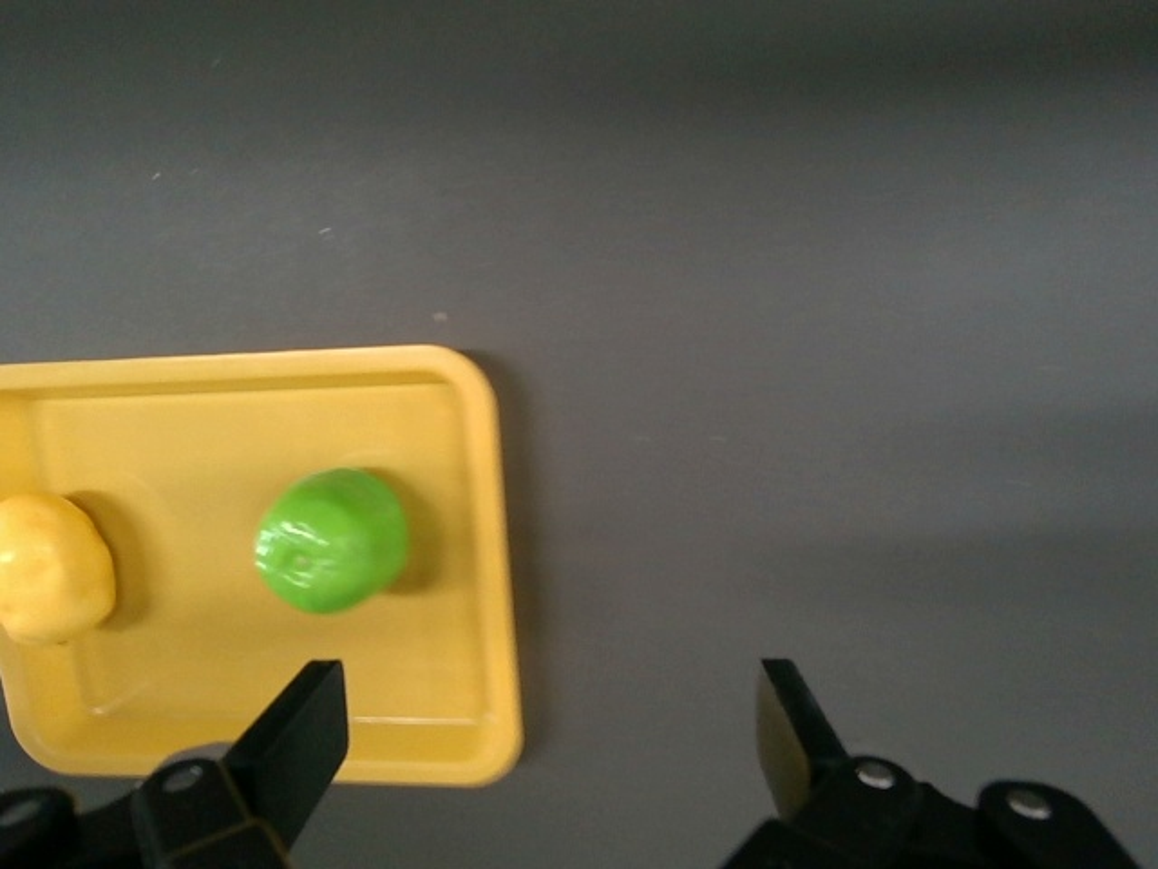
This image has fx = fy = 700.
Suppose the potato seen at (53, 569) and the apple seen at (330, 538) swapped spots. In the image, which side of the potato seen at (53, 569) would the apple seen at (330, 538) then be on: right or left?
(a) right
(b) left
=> b
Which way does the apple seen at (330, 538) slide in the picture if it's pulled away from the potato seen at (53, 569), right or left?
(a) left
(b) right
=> b
